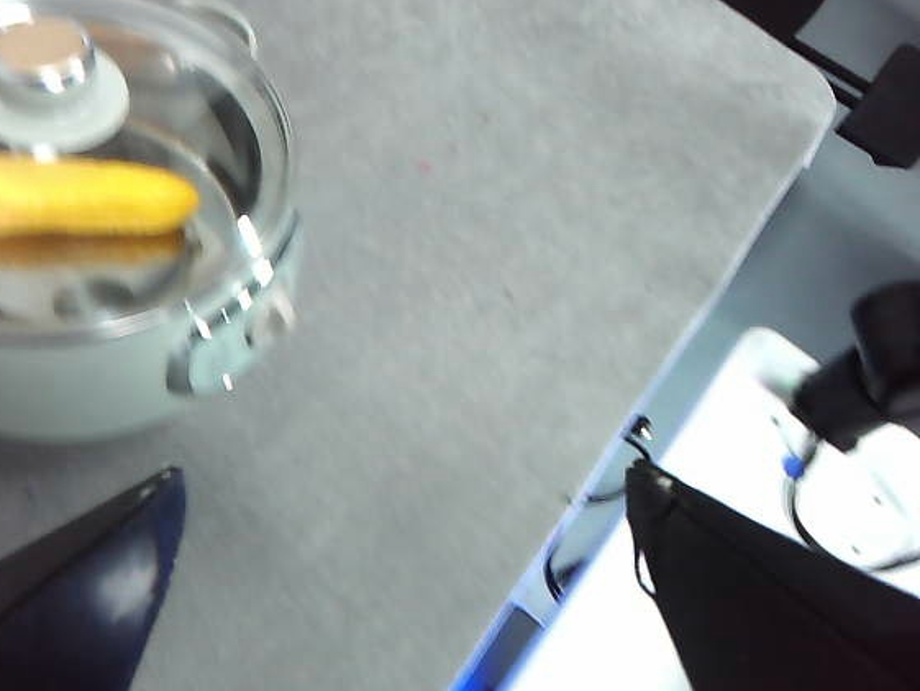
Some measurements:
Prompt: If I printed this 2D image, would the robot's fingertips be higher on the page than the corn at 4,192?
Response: No.

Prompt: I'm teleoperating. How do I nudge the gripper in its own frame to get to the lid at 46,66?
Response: 157 mm left, 68 mm up and 233 mm forward.

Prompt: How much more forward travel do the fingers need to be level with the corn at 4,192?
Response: 259 mm.

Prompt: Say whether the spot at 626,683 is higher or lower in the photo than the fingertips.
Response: Lower.

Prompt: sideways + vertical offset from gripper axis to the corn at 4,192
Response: 200 mm left and 9 mm up.

